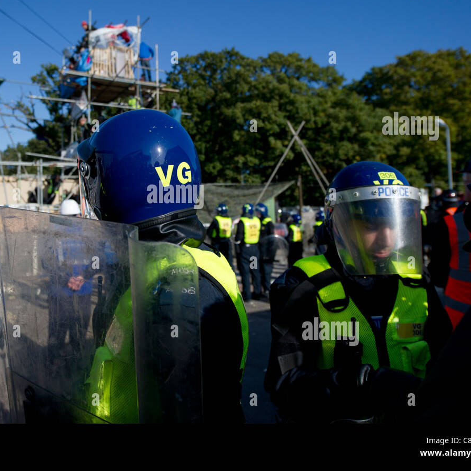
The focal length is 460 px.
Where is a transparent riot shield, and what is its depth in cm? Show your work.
Pixel: (40, 310)
Edges: (29, 212), (50, 421)
Span in the image = sqrt((50 - 29)^2 + (421 - 212)^2) = 210 px
Real span: about 45.1 cm
Depth = focal length * real span / span in the image = 460 * 45.1 / 210 = 98.8 cm
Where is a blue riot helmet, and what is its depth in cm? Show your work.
Pixel: (139, 169)
Edges: (80, 176), (198, 162)
Span in the image = sqrt((198 - 80)^2 + (176 - 162)^2) = 119 px
Real span: about 32.8 cm
Depth = focal length * real span / span in the image = 460 * 32.8 / 119 = 126.8 cm
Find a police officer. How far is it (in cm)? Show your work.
Pixel: (179, 224)
Edges: (118, 114), (241, 421)
Span in the image = sqrt((241 - 118)^2 + (421 - 114)^2) = 331 px
Real span: about 90.1 cm
Depth = focal length * real span / span in the image = 460 * 90.1 / 331 = 125.2 cm
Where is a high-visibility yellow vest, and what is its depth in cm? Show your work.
Pixel: (122, 348)
Edges: (88, 404), (229, 264)
Span in the image = sqrt((229 - 88)^2 + (404 - 264)^2) = 199 px
Real span: about 42.3 cm
Depth = focal length * real span / span in the image = 460 * 42.3 / 199 = 97.8 cm
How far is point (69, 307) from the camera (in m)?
0.98
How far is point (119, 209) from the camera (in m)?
1.28
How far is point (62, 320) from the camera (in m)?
0.98
